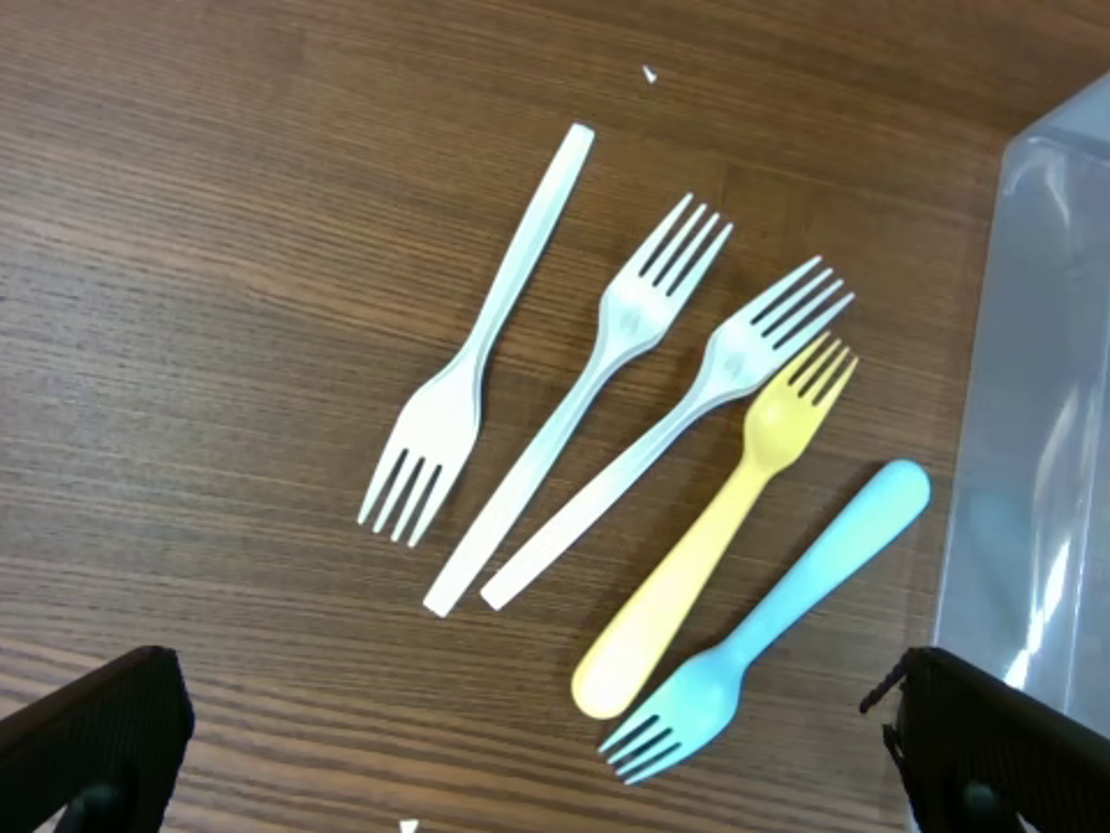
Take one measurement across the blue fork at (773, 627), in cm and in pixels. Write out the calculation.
Physical span: about 15.5 cm
Endpoints: (621, 777), (926, 477)
Span in pixels = sqrt((926 - 621)^2 + (777 - 477)^2) = 428 px
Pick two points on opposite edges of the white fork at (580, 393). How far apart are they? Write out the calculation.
Physical span: about 17.8 cm
Endpoints: (434, 612), (704, 208)
Span in pixels = sqrt((704 - 434)^2 + (612 - 208)^2) = 486 px
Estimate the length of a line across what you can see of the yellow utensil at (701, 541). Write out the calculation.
Physical span: about 16.5 cm
Endpoints: (587, 714), (835, 340)
Span in pixels = sqrt((835 - 587)^2 + (714 - 340)^2) = 449 px
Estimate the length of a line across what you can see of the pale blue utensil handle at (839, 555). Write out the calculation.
Physical span: about 9.8 cm
Endpoints: (741, 661), (920, 470)
Span in pixels = sqrt((920 - 741)^2 + (661 - 470)^2) = 262 px
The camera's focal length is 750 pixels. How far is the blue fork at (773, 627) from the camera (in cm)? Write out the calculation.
Depth = focal length * physical span / span in pixels = 750 * 15.5 / 428 = 27.2 cm
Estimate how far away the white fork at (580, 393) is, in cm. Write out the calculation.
Depth = focal length * physical span / span in pixels = 750 * 17.8 / 486 = 27.5 cm
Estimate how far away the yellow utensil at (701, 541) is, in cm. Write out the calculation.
Depth = focal length * physical span / span in pixels = 750 * 16.5 / 449 = 27.6 cm
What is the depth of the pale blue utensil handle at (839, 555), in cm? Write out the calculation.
Depth = focal length * physical span / span in pixels = 750 * 9.8 / 262 = 28.1 cm
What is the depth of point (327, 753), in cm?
23.8
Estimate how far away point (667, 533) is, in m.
0.27
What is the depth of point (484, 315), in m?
0.26
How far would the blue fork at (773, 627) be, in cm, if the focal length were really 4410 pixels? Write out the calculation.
Depth = focal length * physical span / span in pixels = 4410 * 15.5 / 428 = 159.7 cm
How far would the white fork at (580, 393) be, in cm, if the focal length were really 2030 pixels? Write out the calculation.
Depth = focal length * physical span / span in pixels = 2030 * 17.8 / 486 = 74.3 cm
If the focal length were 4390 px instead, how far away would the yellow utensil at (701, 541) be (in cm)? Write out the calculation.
Depth = focal length * physical span / span in pixels = 4390 * 16.5 / 449 = 161.3 cm
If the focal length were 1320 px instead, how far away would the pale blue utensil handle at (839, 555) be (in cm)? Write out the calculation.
Depth = focal length * physical span / span in pixels = 1320 * 9.8 / 262 = 49.4 cm
